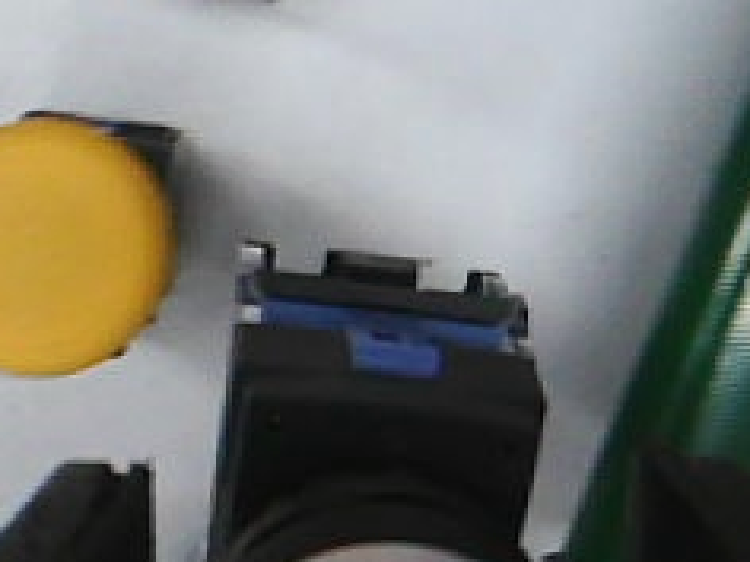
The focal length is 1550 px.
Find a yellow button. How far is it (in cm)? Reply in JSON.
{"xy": [46, 249], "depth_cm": 23.0}
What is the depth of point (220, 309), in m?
0.308
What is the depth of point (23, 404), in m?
0.307
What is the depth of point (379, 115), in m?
0.306
